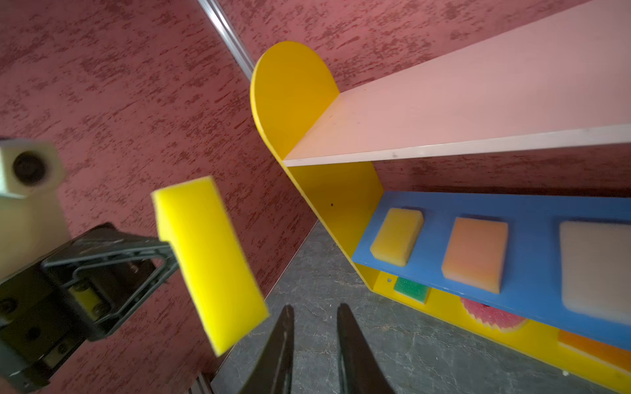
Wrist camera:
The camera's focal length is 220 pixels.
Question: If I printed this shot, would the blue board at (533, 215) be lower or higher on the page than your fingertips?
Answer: higher

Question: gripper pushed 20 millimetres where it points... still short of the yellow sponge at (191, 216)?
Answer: yes

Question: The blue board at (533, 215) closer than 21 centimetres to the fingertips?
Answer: no

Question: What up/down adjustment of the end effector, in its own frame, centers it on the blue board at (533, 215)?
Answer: down 106 millimetres

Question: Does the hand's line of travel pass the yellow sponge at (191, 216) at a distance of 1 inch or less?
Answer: no

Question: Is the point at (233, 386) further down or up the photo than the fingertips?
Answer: down

